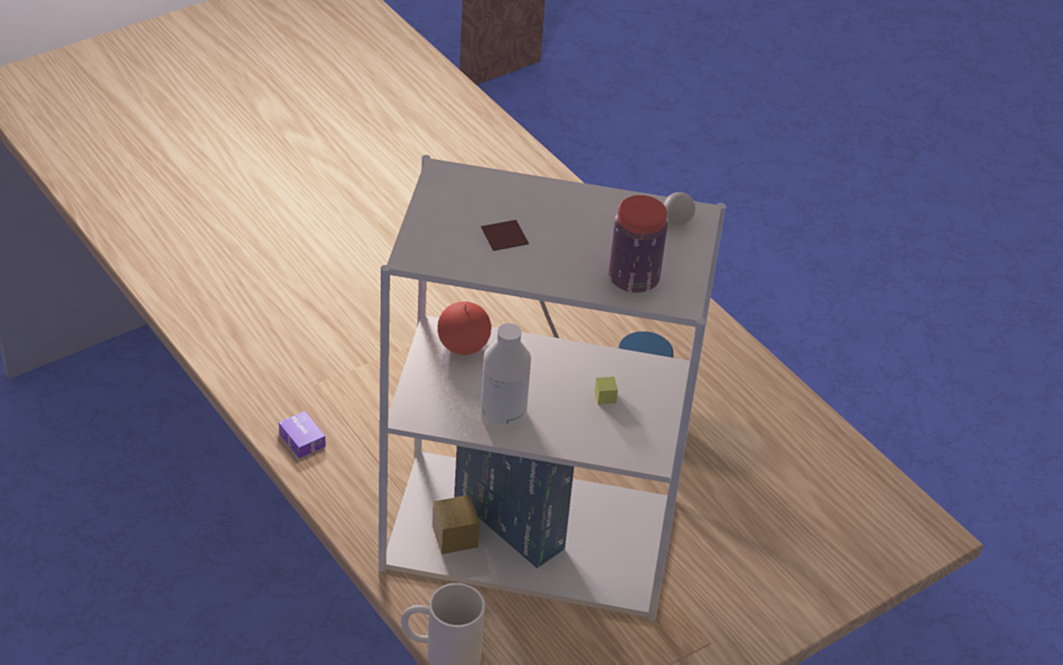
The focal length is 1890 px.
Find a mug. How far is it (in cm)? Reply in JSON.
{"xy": [451, 625], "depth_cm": 242.3}
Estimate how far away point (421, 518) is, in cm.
267.5
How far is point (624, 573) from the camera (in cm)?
262.5
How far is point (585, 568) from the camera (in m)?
2.626
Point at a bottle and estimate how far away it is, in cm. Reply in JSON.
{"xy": [506, 381], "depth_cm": 236.9}
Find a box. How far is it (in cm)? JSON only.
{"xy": [301, 435], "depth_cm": 276.1}
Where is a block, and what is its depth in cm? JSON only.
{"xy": [455, 524], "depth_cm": 260.1}
